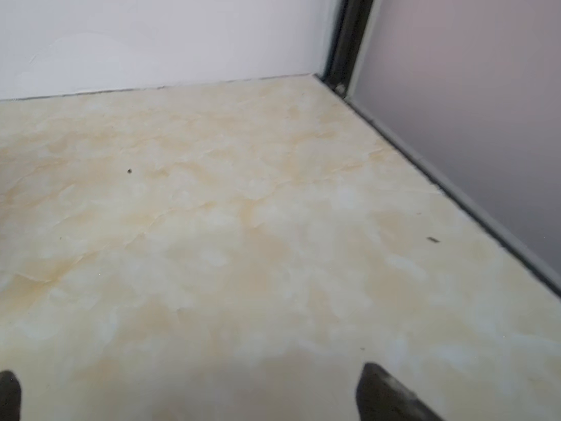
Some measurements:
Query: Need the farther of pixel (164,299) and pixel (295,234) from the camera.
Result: pixel (295,234)
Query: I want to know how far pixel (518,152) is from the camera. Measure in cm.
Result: approx. 35.9cm
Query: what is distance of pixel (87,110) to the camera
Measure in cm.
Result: approx. 34.9cm
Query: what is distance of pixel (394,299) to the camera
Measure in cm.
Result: approx. 24.4cm
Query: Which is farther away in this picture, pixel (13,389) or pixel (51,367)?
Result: pixel (51,367)
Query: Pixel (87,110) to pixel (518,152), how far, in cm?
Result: approx. 41.9cm
